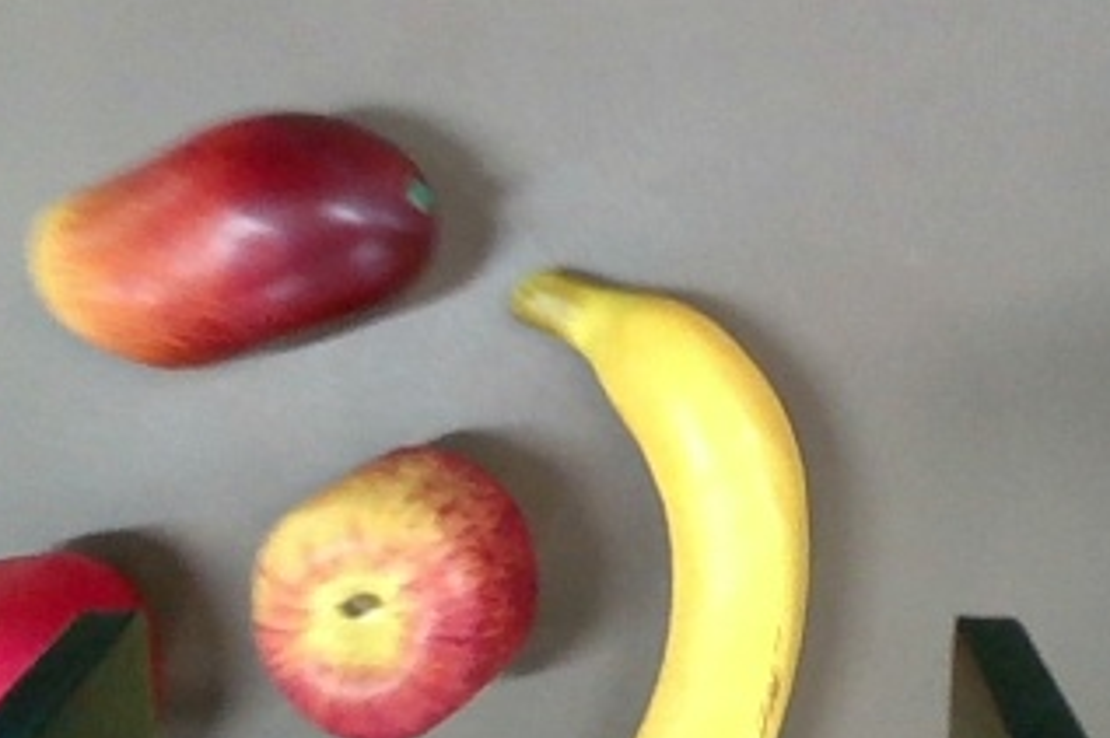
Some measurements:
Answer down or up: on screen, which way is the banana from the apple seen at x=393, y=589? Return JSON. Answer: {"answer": "up"}
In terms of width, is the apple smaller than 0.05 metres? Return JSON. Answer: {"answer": false}
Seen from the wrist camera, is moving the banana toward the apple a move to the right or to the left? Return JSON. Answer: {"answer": "left"}
